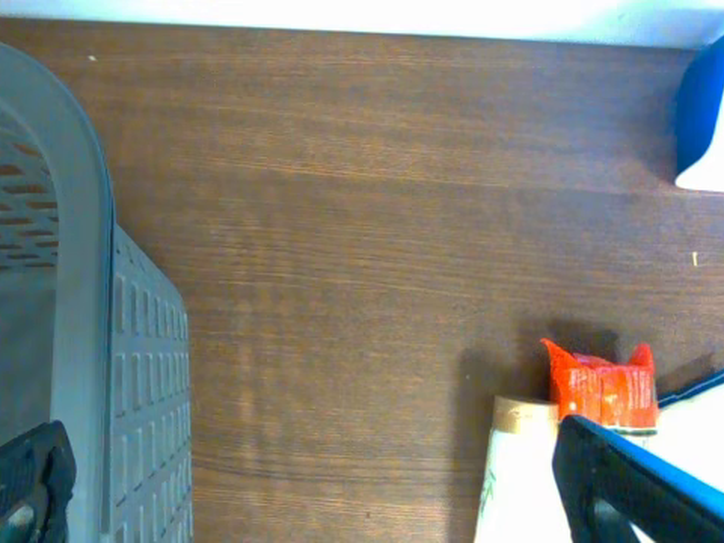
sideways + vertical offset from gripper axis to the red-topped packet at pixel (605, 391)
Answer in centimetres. right: 22.4 centimetres and down: 17.7 centimetres
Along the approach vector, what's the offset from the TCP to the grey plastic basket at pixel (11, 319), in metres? 0.297 metres
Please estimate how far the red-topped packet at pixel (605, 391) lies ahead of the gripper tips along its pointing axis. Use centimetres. 22.8 centimetres
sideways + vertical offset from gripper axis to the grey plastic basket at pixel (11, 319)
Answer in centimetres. left: 27.1 centimetres and down: 15.4 centimetres
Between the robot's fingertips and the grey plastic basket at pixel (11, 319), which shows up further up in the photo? the grey plastic basket at pixel (11, 319)
